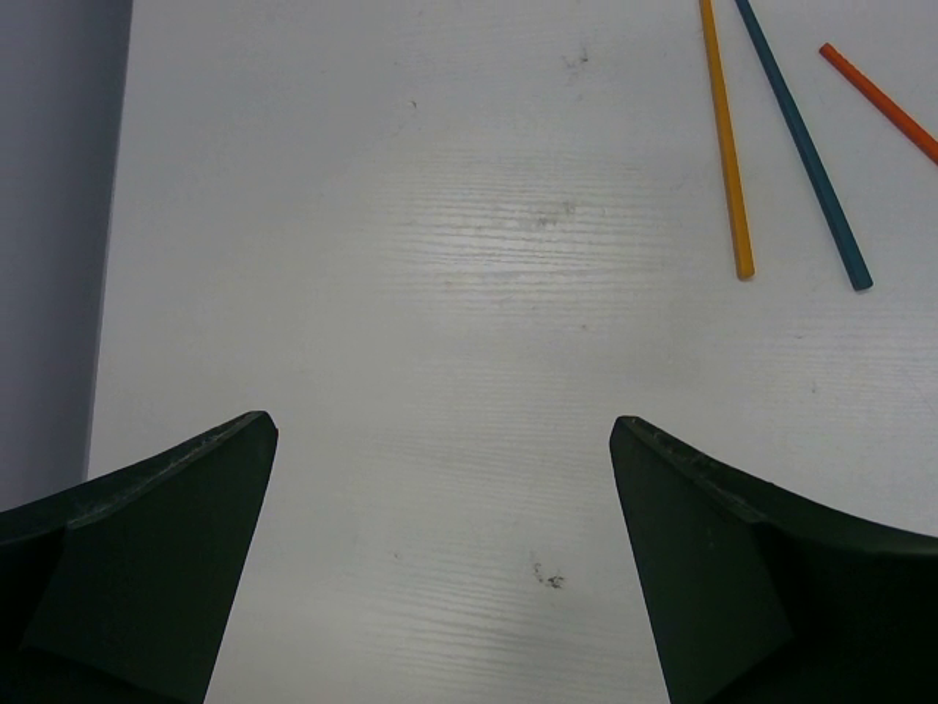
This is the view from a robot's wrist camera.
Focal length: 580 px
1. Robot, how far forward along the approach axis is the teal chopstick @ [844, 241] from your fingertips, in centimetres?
13.5 centimetres
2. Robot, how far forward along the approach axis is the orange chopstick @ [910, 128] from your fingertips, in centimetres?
17.5 centimetres
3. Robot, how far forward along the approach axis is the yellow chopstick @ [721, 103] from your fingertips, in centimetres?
20.1 centimetres
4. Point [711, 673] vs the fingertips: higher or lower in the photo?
Lower
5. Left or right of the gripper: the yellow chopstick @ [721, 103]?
Right
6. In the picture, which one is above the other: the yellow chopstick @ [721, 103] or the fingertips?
The yellow chopstick @ [721, 103]
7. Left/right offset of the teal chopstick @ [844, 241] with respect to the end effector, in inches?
7.4 inches to the right
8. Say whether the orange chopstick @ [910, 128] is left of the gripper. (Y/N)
N
